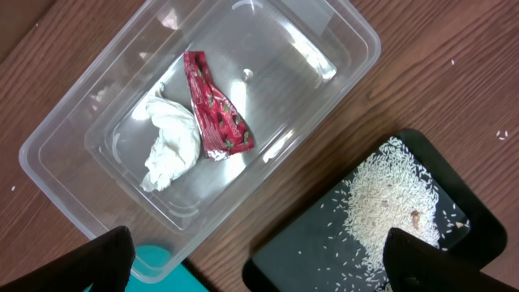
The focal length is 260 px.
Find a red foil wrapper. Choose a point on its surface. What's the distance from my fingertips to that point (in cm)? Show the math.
Where the fingertips would meet: at (256, 241), depth: about 9.5 cm
Red foil wrapper: at (225, 132), depth: about 31.4 cm
Ahead = object depth - fingertip depth = 31.4 - 9.5 = 21.9 cm
Right of the fingertips: about -3.7 cm
Down from the fingertips: about -4.9 cm
Total distance = sqrt(ahead^2 + right^2 + down^2) = sqrt(21.9^2 + (-3.7)^2 + (-4.9)^2) = 22.7 cm
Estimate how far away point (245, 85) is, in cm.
33.4
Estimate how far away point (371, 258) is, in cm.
34.7
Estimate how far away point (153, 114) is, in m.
0.30
